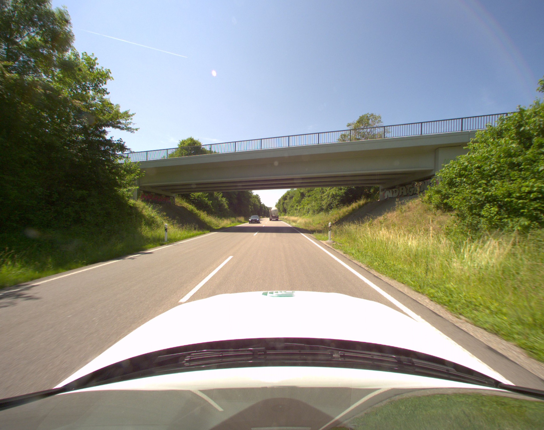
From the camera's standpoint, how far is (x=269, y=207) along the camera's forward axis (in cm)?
5520

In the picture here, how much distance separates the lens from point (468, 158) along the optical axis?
8628mm

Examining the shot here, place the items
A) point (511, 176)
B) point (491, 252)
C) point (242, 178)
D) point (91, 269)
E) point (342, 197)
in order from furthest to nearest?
point (342, 197)
point (242, 178)
point (511, 176)
point (91, 269)
point (491, 252)

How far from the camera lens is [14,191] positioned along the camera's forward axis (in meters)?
8.05

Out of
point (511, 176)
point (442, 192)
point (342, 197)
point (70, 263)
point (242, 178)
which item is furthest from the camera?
point (342, 197)

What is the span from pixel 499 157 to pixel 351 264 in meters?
8.01

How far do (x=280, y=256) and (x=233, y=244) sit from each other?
4092 millimetres

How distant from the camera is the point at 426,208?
11987 mm

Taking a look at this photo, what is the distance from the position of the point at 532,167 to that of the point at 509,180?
638mm

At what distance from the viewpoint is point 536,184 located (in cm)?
646

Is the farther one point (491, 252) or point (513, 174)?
point (513, 174)

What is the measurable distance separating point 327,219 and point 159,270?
2364 centimetres

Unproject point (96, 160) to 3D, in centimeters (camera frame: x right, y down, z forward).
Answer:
(-973, -283, 1104)

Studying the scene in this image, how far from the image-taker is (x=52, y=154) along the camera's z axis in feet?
32.6

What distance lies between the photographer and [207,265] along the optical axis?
20.5 ft

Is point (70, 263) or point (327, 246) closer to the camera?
point (70, 263)

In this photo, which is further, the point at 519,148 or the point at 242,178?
the point at 242,178

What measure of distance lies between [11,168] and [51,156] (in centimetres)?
160

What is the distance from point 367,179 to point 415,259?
16296 millimetres

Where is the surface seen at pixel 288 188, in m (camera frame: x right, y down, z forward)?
(1.59, -3.15, 25.81)

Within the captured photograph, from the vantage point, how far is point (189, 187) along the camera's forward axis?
24021mm

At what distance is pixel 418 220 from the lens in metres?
10.8

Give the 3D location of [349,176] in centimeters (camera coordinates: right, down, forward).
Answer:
(706, -350, 1940)
